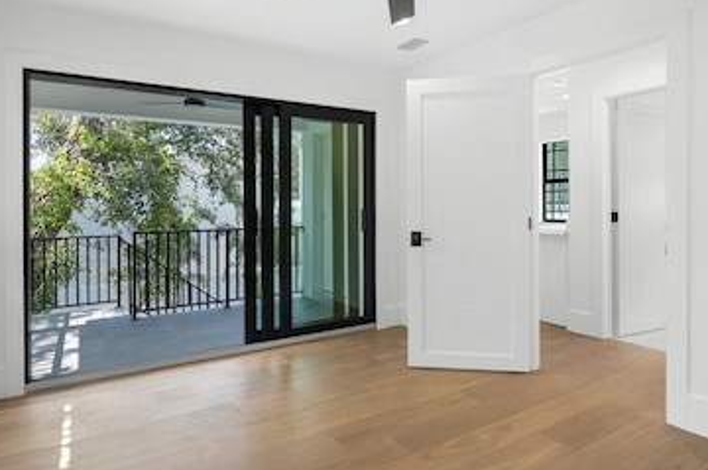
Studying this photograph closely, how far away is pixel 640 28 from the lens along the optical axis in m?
2.67

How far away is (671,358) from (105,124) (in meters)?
6.82

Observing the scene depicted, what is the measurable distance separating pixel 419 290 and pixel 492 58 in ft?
6.25

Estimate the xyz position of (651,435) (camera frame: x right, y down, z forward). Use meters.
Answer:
(1.53, 1.02, 2.51)

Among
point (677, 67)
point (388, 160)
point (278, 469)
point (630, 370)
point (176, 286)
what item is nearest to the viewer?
point (278, 469)

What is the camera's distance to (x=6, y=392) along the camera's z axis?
2.89 meters

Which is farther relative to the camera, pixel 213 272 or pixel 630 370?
pixel 213 272

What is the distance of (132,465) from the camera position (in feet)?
7.09

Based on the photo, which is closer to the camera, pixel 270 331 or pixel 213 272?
pixel 270 331

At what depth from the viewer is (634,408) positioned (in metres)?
2.82

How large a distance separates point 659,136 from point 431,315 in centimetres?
290

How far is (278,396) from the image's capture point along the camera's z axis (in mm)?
2942

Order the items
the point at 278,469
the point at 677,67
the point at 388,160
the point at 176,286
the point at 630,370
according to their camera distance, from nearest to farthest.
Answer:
the point at 278,469
the point at 677,67
the point at 630,370
the point at 388,160
the point at 176,286

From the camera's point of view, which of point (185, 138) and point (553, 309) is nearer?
point (553, 309)

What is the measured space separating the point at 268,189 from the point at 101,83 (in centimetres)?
146

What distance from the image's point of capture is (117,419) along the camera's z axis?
2.61 meters

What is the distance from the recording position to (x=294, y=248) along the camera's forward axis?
4.12 meters

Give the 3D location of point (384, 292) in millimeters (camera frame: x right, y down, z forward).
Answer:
(281, 546, 4616)

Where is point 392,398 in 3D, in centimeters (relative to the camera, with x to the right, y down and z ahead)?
(22, 100, 293)

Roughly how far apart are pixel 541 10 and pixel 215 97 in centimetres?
251

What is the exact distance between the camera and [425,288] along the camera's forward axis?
11.6 feet

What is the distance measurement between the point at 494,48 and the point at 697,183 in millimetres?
1768

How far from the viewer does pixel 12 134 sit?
2825 millimetres
